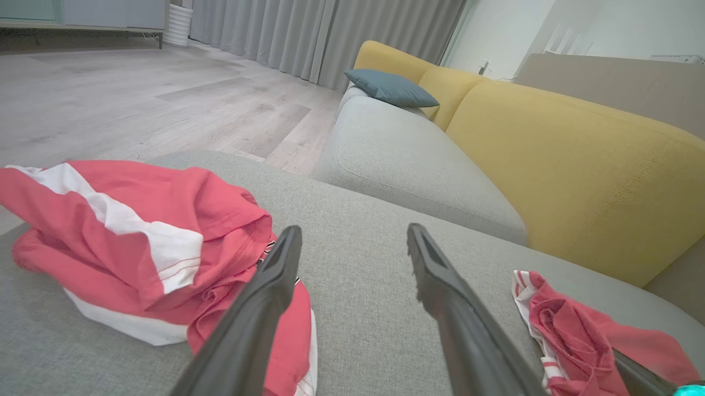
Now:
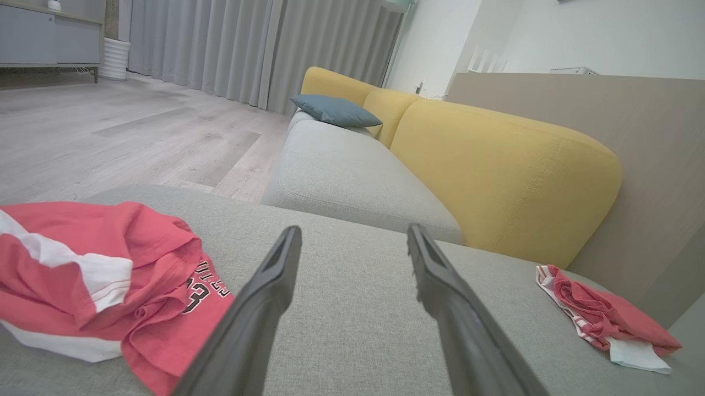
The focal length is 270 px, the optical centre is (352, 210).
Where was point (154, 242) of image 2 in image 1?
[223, 215]
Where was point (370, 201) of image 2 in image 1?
[431, 188]
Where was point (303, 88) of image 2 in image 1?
[357, 63]
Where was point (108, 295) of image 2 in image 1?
[177, 274]
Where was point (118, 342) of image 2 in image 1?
[184, 327]
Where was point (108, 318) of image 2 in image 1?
[176, 299]
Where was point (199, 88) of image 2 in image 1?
[254, 59]
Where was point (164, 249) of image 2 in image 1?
[234, 224]
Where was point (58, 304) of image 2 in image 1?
[123, 277]
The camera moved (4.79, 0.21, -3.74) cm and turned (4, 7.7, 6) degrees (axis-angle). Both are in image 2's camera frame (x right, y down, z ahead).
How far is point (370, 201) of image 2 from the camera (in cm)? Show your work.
In image 1: (431, 188)
Lens distortion: small
With the camera's turn undone = (431, 188) rotated by (-4, -7.7, -6) degrees = (391, 201)
Shift in x = 391 - 370 = 21 px
Pixels from centre = 391 - 352 = 39 px
Depth = (focal length * move right - pixels from centre * move ahead) / shift = (270 * 4.79 - 39 * (-3.74)) / 21 = (1293.3 - (-145.86)) / 21 = 1439.16 / 21 = 68.5 cm
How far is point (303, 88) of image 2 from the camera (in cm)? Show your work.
In image 1: (357, 63)
Lens distortion: small
With the camera's turn undone = (357, 63) rotated by (-4, -7.7, -6) degrees = (307, 87)
Shift in x = 307 - 303 = 4 px, too small to triangulate
Estimated depth: about 276.1 cm
